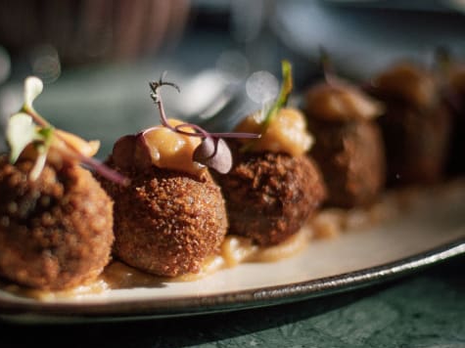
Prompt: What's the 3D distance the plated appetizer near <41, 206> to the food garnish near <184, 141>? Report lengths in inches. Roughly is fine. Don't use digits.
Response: two inches

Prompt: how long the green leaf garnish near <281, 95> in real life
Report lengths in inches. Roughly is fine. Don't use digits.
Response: one inch

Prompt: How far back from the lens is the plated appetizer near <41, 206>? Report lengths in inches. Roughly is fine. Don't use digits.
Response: thirteen inches

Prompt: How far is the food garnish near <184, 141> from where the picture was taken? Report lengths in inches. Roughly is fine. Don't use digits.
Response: fifteen inches

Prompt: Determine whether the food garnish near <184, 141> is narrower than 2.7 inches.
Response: yes

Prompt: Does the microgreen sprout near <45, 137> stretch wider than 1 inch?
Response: no

